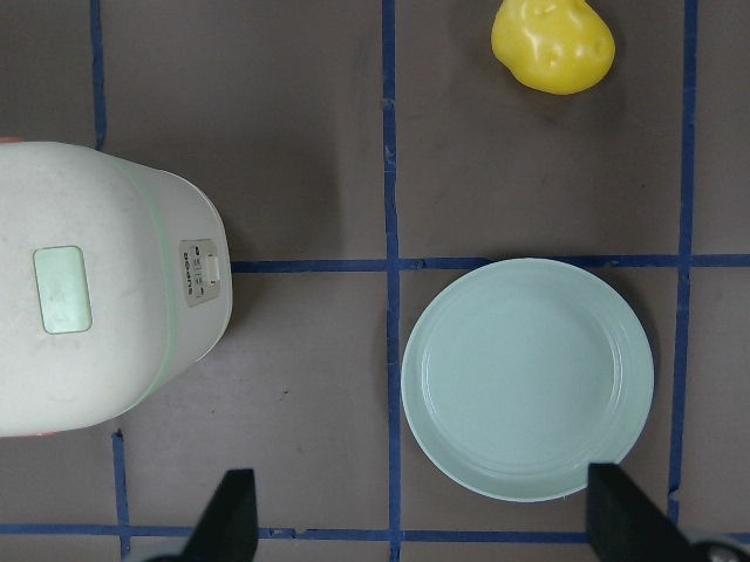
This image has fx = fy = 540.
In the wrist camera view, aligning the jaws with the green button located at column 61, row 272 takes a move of 18 cm to the left and 5 cm up.
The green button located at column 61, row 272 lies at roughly 28 cm from the camera.
